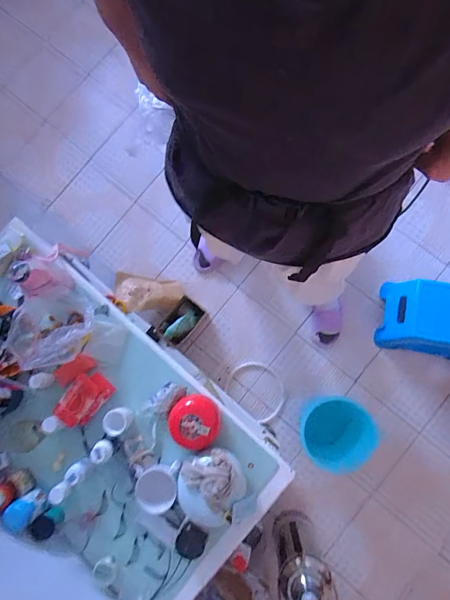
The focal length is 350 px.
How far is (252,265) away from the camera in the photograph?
1.450 metres

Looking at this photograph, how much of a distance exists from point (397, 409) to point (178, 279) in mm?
989

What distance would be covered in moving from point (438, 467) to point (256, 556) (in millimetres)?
789

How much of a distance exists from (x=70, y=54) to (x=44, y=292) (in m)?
1.265

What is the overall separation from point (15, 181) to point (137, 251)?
0.596 meters

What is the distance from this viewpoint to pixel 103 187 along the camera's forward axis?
1535mm

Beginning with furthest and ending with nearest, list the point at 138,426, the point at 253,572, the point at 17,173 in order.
the point at 17,173 > the point at 253,572 > the point at 138,426

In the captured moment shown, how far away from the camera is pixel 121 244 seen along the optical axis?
150.6cm

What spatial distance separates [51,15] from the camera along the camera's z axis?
1.550 m

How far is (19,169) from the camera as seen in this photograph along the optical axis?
149.0 cm

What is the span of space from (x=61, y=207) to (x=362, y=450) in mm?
1503

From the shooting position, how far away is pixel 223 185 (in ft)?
1.421

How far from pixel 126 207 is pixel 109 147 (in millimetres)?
283

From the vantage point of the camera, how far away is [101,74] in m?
1.568

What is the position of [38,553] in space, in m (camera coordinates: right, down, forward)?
(-0.468, 0.633, 0.877)

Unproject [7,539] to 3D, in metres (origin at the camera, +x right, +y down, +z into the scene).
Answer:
(-0.519, 0.571, 0.834)

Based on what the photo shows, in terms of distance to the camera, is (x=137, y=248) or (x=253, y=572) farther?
(x=137, y=248)

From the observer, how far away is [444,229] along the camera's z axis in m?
1.401

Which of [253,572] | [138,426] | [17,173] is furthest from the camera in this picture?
[17,173]

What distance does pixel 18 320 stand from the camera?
912 millimetres

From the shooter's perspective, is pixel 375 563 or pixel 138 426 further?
pixel 375 563

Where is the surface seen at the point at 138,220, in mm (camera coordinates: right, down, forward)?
(-373, -346, 1519)
